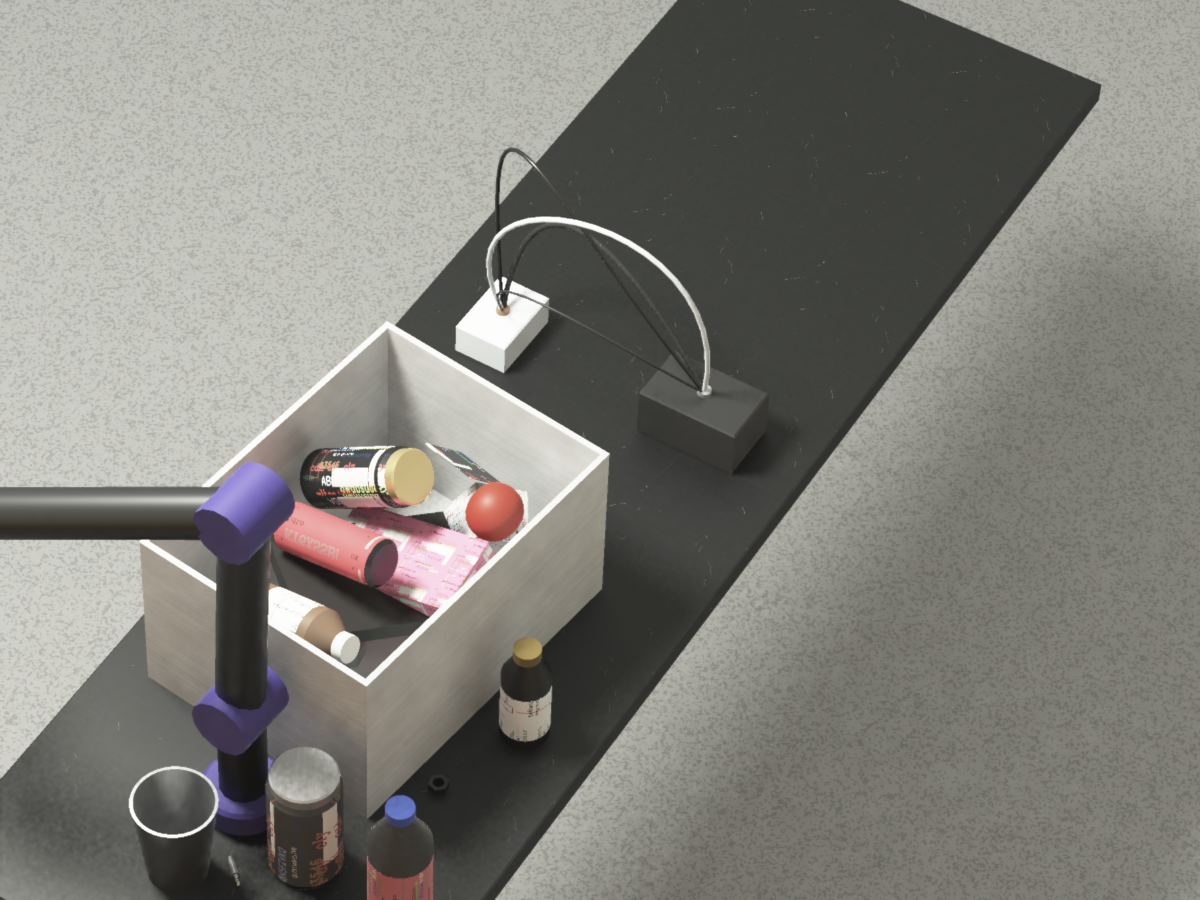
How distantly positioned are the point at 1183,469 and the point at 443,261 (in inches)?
42.88

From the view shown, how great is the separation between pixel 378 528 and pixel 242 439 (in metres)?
1.427

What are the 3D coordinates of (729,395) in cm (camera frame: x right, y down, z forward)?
(14.3, -6.0, 495.9)

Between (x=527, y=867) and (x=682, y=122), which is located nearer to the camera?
(x=682, y=122)

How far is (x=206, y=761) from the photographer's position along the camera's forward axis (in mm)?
4675

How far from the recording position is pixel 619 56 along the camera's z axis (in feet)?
21.899

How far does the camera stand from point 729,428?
4.926 m

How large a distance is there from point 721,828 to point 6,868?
1383mm

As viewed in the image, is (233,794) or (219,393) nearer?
(233,794)

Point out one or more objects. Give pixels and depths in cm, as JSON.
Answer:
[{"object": "jar", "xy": [366, 477], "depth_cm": 468.1}, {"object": "card", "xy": [464, 464], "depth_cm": 474.2}]

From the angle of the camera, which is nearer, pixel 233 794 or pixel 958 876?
pixel 233 794

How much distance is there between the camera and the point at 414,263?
637.5 cm

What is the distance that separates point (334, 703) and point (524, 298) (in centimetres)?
71.7

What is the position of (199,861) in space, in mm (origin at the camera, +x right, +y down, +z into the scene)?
(-405, 416, 4527)

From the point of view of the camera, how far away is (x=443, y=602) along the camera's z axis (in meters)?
4.651

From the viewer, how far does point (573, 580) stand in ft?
15.660

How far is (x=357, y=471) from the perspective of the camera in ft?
15.397

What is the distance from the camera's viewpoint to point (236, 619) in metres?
4.370
